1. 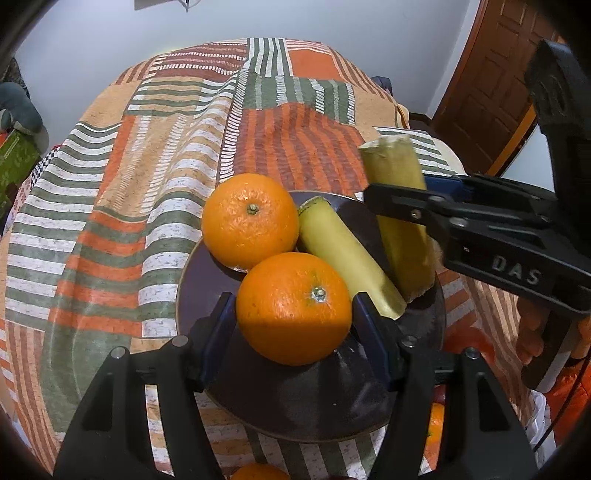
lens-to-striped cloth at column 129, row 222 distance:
18 cm
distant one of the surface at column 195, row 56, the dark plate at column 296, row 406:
The surface at column 195, row 56
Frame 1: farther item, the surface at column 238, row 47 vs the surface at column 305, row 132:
The surface at column 238, row 47
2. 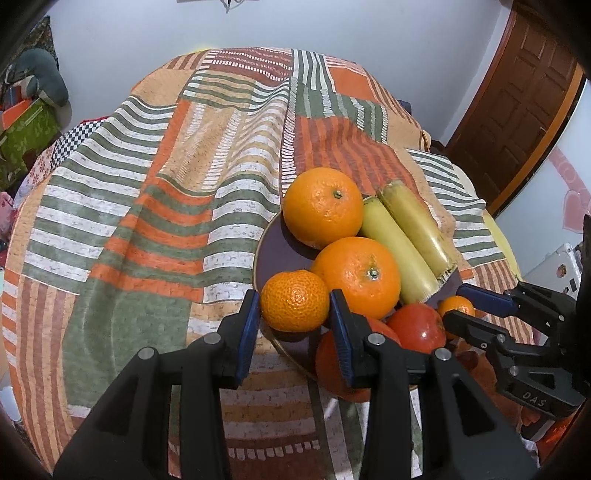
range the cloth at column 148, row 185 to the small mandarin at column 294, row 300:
18 cm
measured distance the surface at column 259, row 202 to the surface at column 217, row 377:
15 cm
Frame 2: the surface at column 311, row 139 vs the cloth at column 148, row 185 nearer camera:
The cloth at column 148, row 185
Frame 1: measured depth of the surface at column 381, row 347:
7 cm
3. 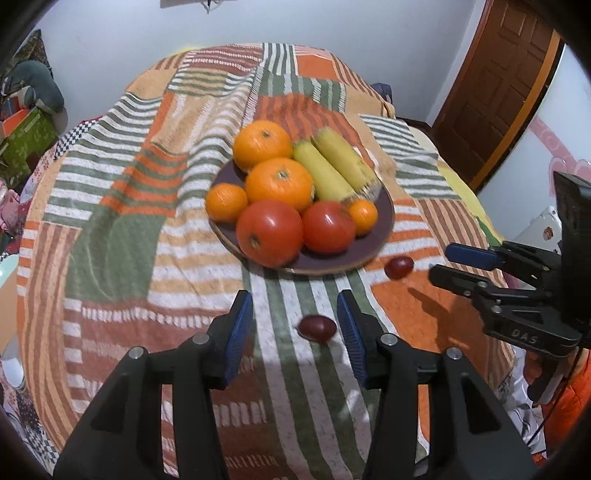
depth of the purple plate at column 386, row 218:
22 cm
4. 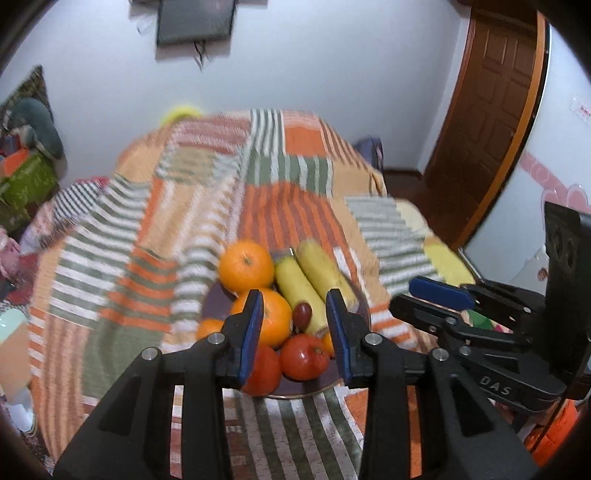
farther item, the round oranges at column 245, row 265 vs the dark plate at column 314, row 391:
The round oranges
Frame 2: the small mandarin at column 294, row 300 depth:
10 cm
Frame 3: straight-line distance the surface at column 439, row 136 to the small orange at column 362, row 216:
224 cm
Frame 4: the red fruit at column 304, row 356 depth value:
18 cm
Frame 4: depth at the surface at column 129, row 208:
33 cm
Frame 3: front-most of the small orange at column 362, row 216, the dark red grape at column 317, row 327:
The dark red grape
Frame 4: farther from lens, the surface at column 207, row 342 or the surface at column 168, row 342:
The surface at column 168, row 342
